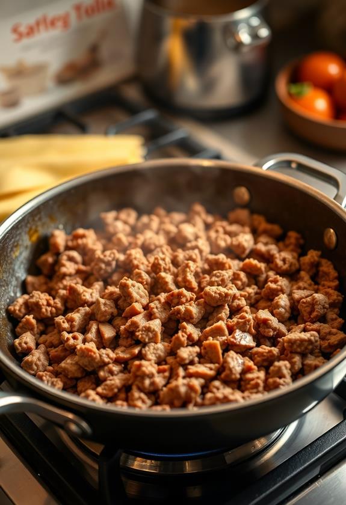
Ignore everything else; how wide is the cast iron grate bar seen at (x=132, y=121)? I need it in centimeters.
1.2 cm
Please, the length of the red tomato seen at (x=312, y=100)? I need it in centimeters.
6.1 cm
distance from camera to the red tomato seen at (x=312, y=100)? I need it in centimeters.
100.8 cm
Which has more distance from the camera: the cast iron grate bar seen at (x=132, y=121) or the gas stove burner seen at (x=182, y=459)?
the cast iron grate bar
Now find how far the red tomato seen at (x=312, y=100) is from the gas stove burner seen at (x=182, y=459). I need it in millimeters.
468 mm
